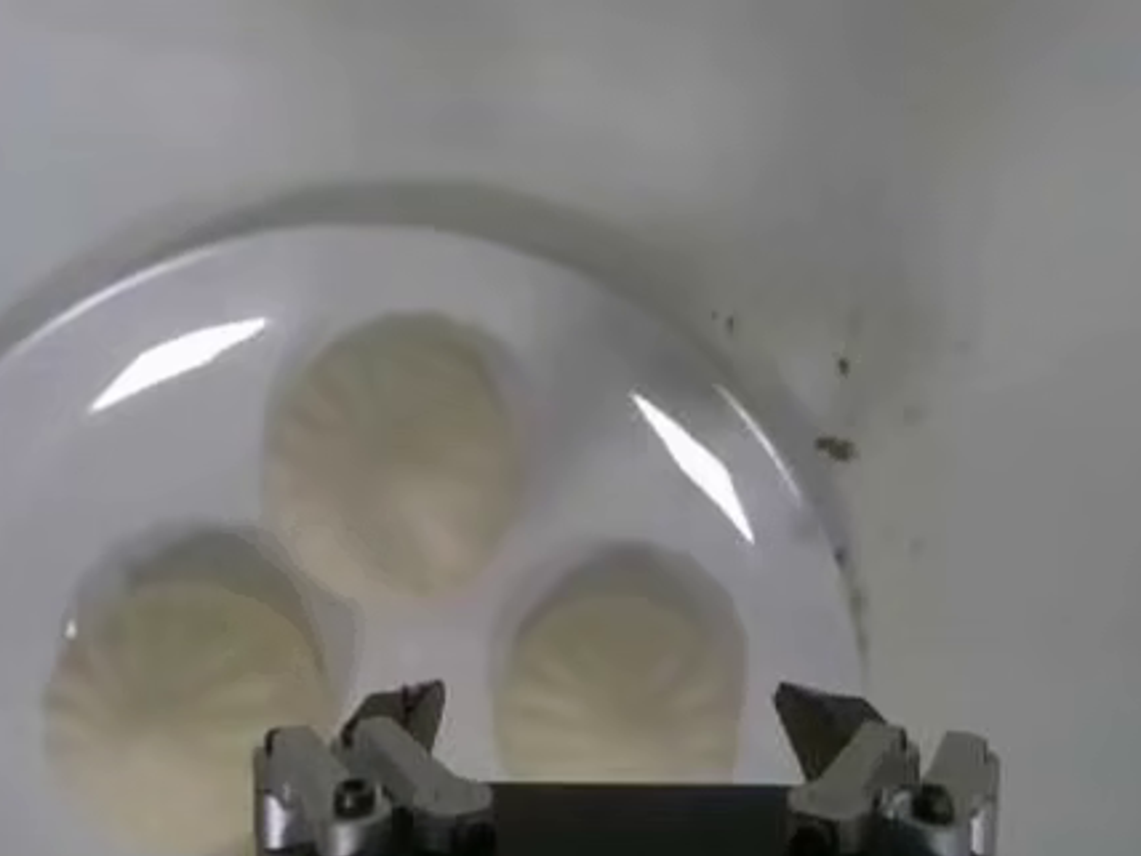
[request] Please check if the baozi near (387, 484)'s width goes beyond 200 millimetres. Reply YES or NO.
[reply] NO
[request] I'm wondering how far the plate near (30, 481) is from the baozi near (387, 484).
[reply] 105 millimetres
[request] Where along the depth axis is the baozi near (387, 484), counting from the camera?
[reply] 279 millimetres
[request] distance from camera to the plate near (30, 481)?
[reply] 258 millimetres
